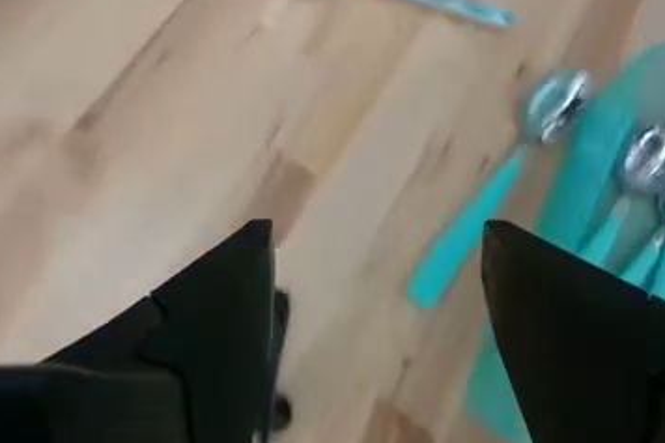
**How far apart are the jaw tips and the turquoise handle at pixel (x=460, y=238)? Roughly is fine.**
10in

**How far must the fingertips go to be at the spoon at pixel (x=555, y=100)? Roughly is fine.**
13in

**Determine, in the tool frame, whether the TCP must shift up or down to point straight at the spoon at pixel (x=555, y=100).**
down

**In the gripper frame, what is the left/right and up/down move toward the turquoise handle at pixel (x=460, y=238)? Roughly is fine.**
3in to the right, then 5in down

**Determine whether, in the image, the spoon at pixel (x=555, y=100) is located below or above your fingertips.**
above

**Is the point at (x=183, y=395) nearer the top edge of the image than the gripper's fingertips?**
no

